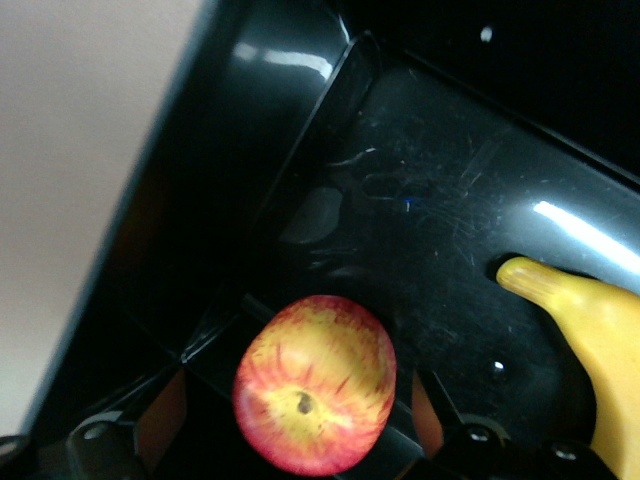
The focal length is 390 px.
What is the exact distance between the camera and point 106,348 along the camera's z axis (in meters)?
0.160

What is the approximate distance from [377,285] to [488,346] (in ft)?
0.209

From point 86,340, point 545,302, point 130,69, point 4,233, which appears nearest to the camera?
point 86,340

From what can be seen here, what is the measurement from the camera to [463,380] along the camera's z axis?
0.661 ft

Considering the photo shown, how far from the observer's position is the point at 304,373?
0.485 feet

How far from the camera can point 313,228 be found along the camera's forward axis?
20.9 cm

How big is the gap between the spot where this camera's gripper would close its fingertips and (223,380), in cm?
9.0

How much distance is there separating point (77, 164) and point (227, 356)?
0.155 m

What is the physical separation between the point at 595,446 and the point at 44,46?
0.369 meters

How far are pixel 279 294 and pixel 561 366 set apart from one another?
0.487ft

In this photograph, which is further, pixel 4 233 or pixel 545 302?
pixel 4 233

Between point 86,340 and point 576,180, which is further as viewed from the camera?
point 576,180

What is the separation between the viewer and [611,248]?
177 mm

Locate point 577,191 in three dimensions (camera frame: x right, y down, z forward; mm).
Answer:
(117, -24, 177)

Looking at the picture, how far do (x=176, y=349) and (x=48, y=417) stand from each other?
3.07 inches

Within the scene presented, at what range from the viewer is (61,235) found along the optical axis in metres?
0.256

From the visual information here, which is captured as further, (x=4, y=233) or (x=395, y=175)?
(x=4, y=233)

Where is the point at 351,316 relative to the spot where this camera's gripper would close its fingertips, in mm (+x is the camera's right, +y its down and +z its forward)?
(23, -31, 4)

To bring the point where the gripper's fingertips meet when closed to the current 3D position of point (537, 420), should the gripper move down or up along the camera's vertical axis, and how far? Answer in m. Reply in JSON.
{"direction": "down", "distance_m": 0.027}

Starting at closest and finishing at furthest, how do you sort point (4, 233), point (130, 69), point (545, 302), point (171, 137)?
point (171, 137), point (545, 302), point (130, 69), point (4, 233)

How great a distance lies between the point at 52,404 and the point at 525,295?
203 mm

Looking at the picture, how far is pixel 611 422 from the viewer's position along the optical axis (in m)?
0.163

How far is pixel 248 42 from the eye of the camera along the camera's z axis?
0.124 metres

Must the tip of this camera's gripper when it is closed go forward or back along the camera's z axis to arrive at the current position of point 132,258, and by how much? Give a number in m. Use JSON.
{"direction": "back", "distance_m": 0.026}

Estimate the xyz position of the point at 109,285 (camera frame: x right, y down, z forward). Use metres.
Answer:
(-0.075, 0.014, 0.135)

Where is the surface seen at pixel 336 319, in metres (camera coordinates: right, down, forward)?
(0.006, 0.031, 0.161)

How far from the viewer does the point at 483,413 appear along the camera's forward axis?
0.201 metres
